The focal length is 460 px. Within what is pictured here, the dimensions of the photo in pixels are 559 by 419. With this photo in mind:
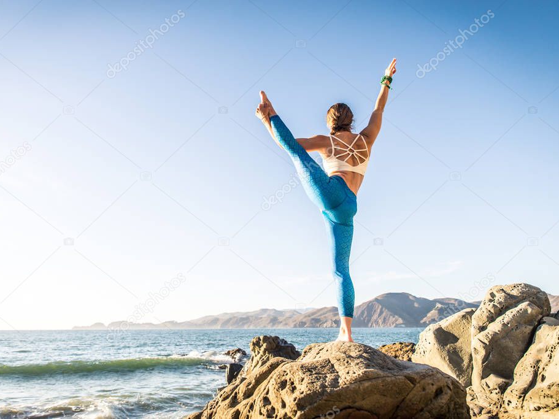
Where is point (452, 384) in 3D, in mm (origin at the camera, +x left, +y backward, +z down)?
(-1682, -4533, 1706)

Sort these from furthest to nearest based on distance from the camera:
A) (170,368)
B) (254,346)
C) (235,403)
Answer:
1. (170,368)
2. (254,346)
3. (235,403)

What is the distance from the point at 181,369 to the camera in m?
25.5

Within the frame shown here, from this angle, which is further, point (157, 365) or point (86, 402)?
point (157, 365)

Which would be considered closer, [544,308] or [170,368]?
[544,308]

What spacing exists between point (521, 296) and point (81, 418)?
33.0ft

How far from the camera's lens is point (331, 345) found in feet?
15.1

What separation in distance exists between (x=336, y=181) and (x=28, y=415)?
435 inches

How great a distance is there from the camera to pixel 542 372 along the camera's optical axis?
20.5 feet

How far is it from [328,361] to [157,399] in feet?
38.4

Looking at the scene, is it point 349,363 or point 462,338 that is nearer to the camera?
point 349,363

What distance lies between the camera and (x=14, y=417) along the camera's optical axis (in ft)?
36.7

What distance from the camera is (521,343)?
7.48 meters

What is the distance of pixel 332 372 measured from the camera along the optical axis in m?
4.03

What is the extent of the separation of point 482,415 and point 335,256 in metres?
3.85

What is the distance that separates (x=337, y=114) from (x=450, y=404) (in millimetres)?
3149

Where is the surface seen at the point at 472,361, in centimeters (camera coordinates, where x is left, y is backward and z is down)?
(-363, -880, 287)

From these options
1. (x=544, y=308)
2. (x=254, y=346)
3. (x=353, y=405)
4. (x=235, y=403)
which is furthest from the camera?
(x=254, y=346)

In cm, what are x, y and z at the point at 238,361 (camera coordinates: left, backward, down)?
(287, -3206, 1055)

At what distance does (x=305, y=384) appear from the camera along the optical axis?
393 cm

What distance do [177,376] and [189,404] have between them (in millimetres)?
8872

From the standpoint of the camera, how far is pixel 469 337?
355 inches

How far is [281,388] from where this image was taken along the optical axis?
4057 millimetres
